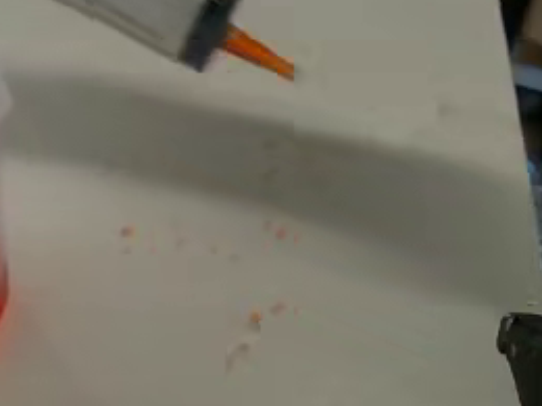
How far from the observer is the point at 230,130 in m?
0.393

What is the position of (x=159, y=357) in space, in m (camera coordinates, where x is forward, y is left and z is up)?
(0.276, 0.038, -0.053)

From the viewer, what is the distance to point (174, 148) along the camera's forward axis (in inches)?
14.75

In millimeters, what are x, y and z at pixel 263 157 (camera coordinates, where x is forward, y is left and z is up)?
(380, 4, 20)

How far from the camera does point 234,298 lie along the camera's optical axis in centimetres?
30.5

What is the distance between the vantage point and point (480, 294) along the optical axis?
328 millimetres

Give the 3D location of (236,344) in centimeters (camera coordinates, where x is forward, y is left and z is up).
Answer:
(28.6, 1.2, -5.0)

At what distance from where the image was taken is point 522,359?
9.9 centimetres

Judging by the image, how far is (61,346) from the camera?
0.896 ft

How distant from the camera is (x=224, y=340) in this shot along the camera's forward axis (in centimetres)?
28.7

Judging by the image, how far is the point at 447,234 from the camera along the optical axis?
0.355 metres

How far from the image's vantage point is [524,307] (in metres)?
0.324

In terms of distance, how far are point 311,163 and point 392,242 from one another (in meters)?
0.059
